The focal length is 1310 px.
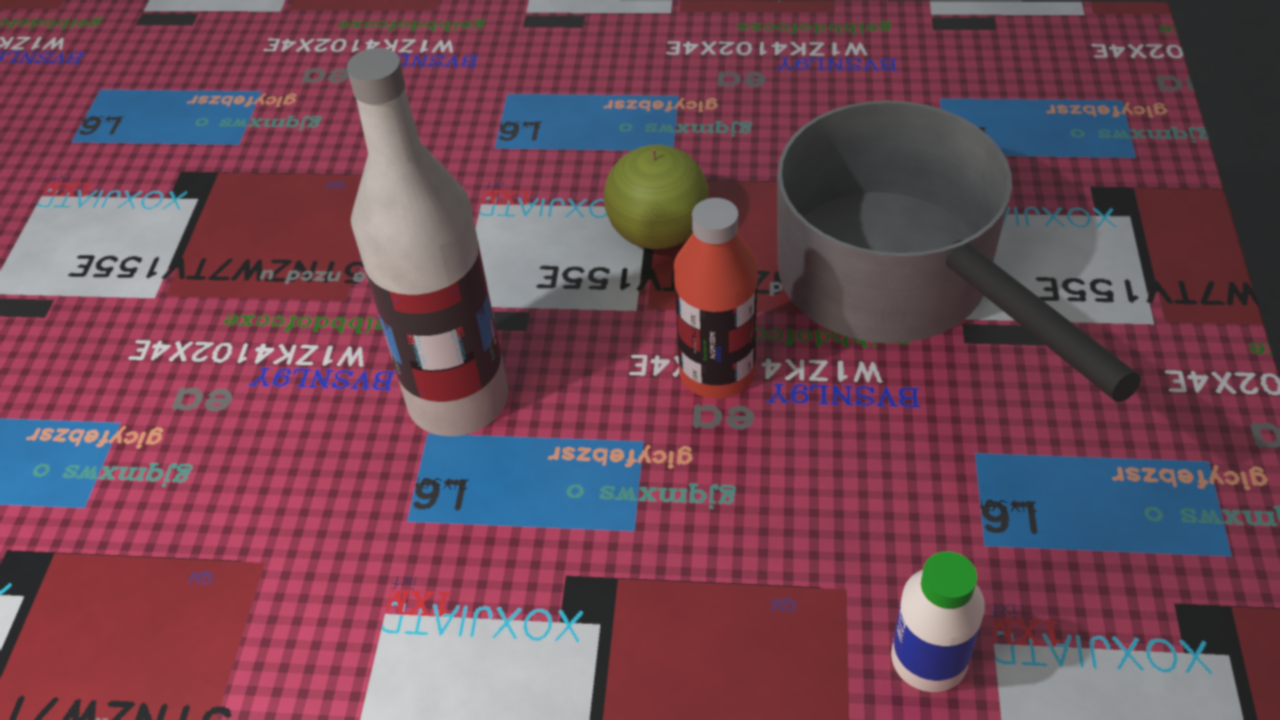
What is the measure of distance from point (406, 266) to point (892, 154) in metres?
0.435

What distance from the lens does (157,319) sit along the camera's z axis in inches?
40.99

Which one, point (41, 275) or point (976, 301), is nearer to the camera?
point (976, 301)

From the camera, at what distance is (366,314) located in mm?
1032

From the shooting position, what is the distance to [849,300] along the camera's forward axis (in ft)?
3.149

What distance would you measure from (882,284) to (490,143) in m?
0.402

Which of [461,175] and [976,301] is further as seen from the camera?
[461,175]

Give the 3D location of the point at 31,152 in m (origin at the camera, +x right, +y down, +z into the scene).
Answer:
(-0.550, -0.187, 1.184)

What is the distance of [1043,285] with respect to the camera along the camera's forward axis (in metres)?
1.014

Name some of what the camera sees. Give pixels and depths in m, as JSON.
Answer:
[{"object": "pot", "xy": [910, 206], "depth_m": 1.073}]

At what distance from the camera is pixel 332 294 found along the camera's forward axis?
3.440ft

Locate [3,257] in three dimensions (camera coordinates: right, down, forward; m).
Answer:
(-0.532, -0.086, 1.097)

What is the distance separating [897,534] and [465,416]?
1.023 feet

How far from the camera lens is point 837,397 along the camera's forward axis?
954 millimetres

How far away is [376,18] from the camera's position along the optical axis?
1.290 meters

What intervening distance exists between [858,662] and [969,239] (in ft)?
1.003

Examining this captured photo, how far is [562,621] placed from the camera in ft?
2.780

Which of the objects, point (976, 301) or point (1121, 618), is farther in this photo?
point (976, 301)
